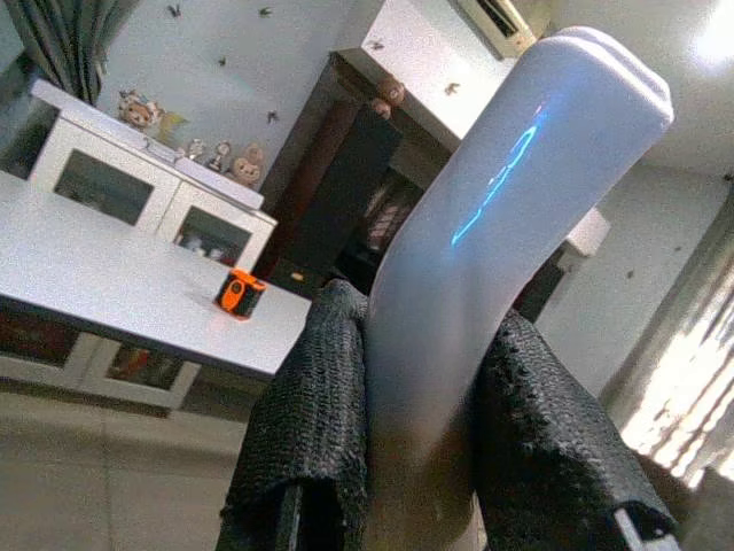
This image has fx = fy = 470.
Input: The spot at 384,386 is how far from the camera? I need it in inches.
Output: That's 2.8 in.
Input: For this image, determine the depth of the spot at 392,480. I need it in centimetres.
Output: 7.2 cm from the camera.
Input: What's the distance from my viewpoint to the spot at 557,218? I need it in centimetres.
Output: Roughly 7.0 cm from the viewpoint.
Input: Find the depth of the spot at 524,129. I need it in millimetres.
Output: Looks like 68 mm.
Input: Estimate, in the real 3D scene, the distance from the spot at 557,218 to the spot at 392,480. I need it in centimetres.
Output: About 4.7 cm.
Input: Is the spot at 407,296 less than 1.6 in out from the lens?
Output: No.
